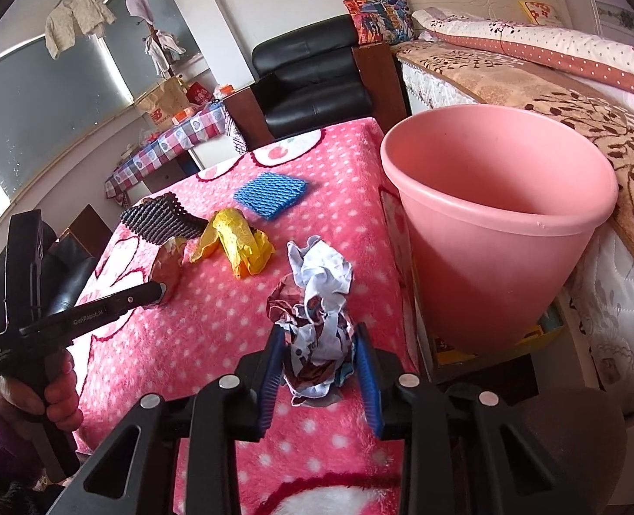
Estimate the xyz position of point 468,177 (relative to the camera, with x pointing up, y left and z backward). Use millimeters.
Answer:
(102, -191, -288)

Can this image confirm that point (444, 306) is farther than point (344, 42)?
No

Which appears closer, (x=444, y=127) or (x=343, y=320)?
(x=343, y=320)

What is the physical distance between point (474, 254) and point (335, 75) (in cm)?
166.3

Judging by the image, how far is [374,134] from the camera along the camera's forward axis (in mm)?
328

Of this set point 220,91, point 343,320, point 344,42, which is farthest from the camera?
point 220,91

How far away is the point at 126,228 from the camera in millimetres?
442

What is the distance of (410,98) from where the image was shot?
1093 millimetres

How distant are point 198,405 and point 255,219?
0.762ft

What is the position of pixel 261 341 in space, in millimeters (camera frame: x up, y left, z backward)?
(-55, 37, -167)

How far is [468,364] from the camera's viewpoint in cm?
28.8

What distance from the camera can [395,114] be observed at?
3.940 ft

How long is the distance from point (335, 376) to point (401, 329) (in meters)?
0.064

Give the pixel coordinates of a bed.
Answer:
[583,99]

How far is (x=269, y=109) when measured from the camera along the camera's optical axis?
1300 mm

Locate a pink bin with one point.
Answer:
[496, 212]

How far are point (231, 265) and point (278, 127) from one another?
4.158ft

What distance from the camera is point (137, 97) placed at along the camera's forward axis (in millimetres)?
1771

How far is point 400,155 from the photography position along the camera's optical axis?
0.233 meters

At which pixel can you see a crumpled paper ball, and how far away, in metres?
[317, 309], 0.119 metres
